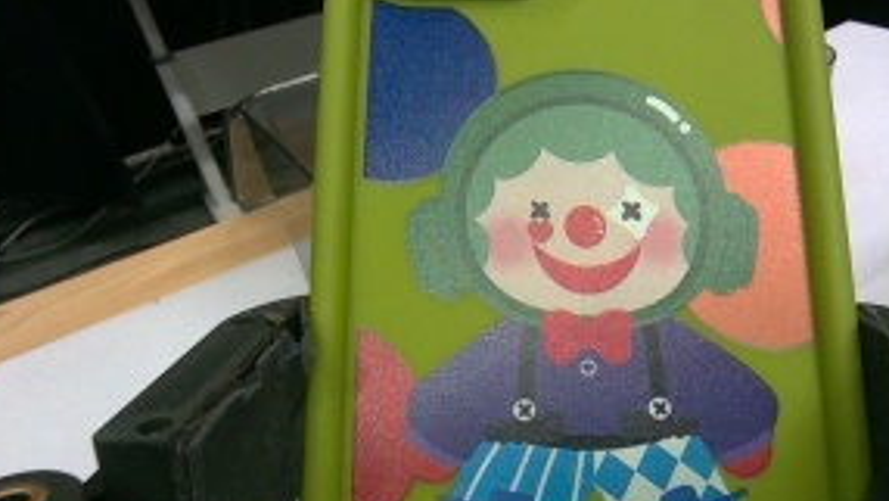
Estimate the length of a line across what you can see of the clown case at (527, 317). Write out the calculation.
Physical size ≈ 6.9 cm
Edges: (312, 317), (853, 317)
Size in pixels = 853 - 312 = 541 px
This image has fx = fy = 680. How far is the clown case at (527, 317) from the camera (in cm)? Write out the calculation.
Distance = focal length · physical size / size in pixels = 680 · 6.9 / 541 = 8.7 cm
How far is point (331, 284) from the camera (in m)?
0.088
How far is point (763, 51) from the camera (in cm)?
9.4
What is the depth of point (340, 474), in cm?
8.4
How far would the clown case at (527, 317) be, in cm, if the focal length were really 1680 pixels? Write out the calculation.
Distance = focal length · physical size / size in pixels = 1680 · 6.9 / 541 = 21.4 cm
